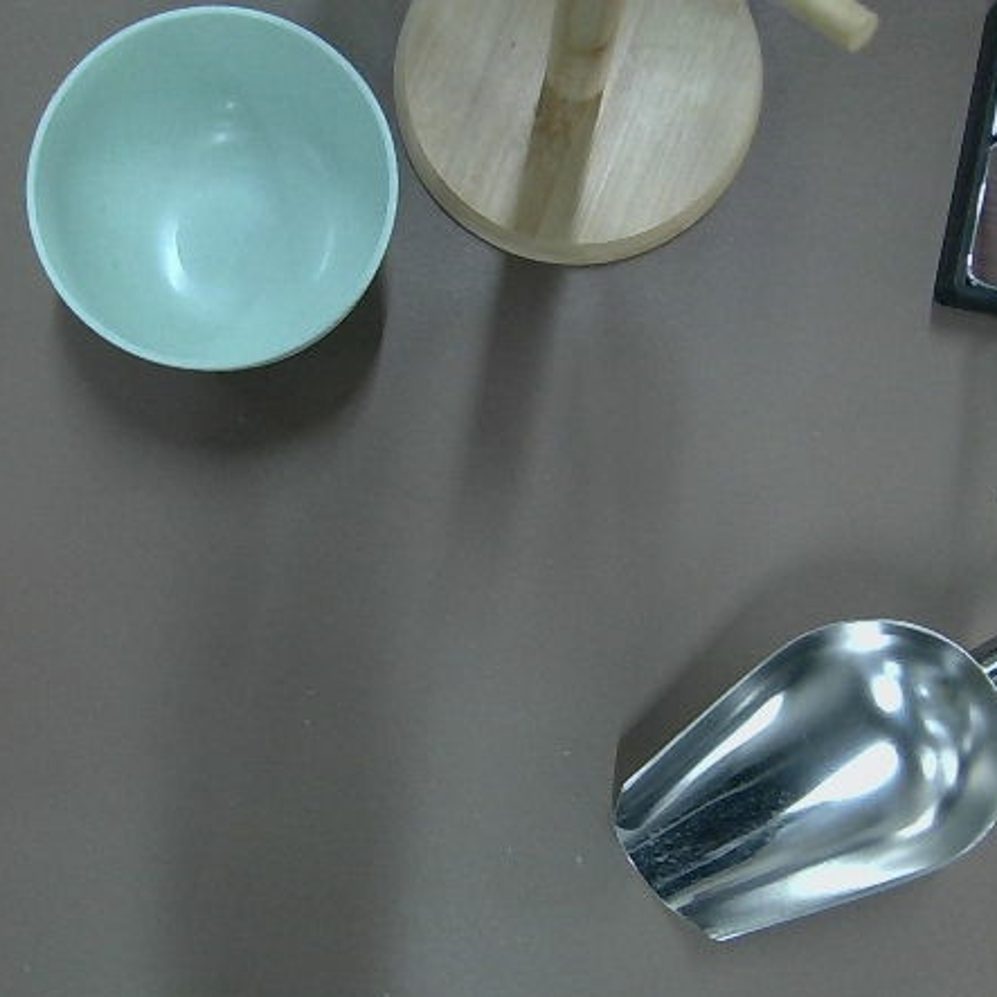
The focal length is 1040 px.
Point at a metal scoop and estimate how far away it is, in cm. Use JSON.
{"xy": [854, 766], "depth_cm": 39.1}
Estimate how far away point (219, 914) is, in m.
0.415
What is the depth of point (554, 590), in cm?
41.9
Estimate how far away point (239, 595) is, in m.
0.422
